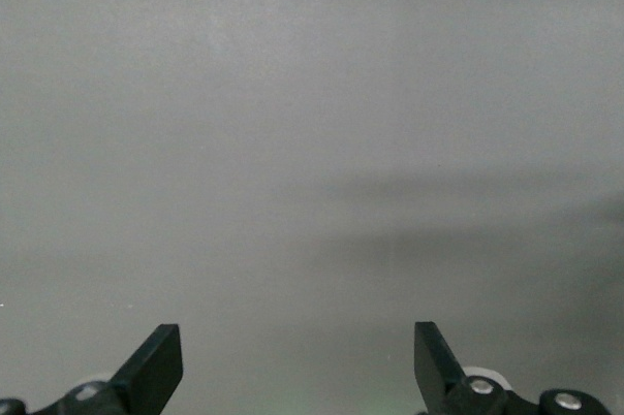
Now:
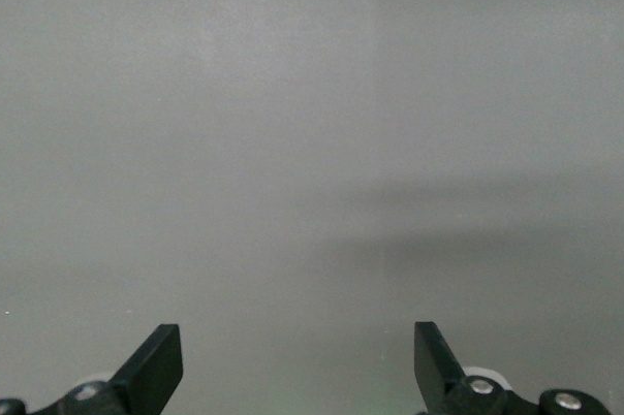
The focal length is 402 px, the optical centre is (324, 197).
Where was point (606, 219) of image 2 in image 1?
[621, 220]
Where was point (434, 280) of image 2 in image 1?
[444, 279]
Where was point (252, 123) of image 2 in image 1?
[262, 113]
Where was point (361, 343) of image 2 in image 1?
[367, 342]
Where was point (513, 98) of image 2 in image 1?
[533, 94]
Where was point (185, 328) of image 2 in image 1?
[185, 325]
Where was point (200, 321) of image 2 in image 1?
[203, 317]
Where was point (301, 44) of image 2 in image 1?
[315, 33]
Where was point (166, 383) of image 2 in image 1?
on the gripper
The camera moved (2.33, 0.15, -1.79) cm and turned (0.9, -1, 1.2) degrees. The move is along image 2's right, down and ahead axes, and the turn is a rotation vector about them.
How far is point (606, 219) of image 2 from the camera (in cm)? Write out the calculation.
In image 1: (621, 220)
Lens distortion: small
Corrected for the turn = (621, 220) rotated by (-0.9, 1, -1.2) degrees = (633, 220)
Shift in x = 633 − 606 = 27 px
Pixels from centre = 633 − 324 = 309 px
Depth = (focal length × move right − pixels from centre × move ahead) ÷ shift = (402 × 2.33 − 309 × (-1.79)) ÷ 27 = (936.66 − (-553.11)) ÷ 27 = 1489.77 ÷ 27 = 55.2 cm
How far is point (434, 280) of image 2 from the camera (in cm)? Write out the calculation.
In image 1: (444, 279)
Lens distortion: small
Corrected for the turn = (444, 279) rotated by (-0.9, 1, -1.2) degrees = (454, 283)
Shift in x = 454 − 434 = 20 px
Pixels from centre = 454 − 324 = 130 px
Depth = (focal length × move right − pixels from centre × move ahead) ÷ shift = (402 × 2.33 − 130 × (-1.79)) ÷ 20 = (936.66 − (-232.7)) ÷ 20 = 1169.36 ÷ 20 = 58.5 cm
